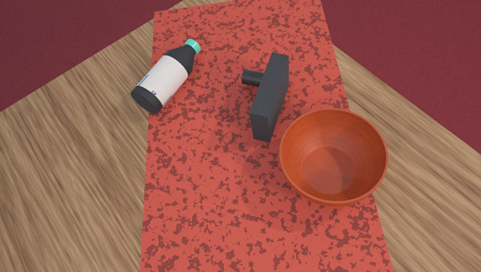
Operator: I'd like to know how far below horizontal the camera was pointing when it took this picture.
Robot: Around 60°.
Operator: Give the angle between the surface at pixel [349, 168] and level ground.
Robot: Around 0°.
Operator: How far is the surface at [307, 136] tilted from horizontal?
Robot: Around 52°.
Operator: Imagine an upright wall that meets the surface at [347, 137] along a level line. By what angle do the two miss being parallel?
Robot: Around 40°.
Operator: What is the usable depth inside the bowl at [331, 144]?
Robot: Around 6.2 cm.
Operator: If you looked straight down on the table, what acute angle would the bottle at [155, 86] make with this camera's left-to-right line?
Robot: Around 57°.
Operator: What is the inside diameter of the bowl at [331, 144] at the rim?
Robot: Around 14.7 cm.
